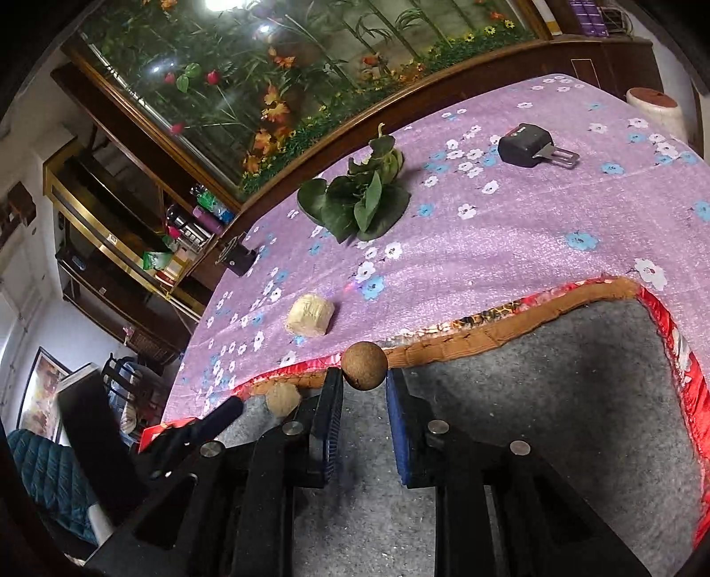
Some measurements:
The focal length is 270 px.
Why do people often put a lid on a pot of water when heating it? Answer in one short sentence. A lid traps heat, so the water boils sooner.
Where along the depth axis is the small round brown cork-textured fruit @ (365, 366), counting from the camera? [millimetres] No need to be exact. Reply in plain English. I'd estimate 121 mm.
please estimate depth for the spot at (195, 284)
[millimetres] No need to be exact. Reply in plain English. The camera is 2019 mm from the spot at (195, 284).
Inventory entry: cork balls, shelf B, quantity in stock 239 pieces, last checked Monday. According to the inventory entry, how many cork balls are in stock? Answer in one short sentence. There are 239 pieces in stock.
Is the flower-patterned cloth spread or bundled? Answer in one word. Spread
How distant is the grey felt mat @ (555, 400) from the small round brown cork-textured fruit @ (365, 366)? [millimetres] No need to be exact. Reply in plain English. Approximately 95 mm.
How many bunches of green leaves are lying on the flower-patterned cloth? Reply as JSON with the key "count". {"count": 1}
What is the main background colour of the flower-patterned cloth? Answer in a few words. Light purple
I'd like to know which is nearer the camera: the grey felt mat @ (555, 400) or the spot at (218, 322). Reply in plain English. The grey felt mat @ (555, 400) is the nearer one.
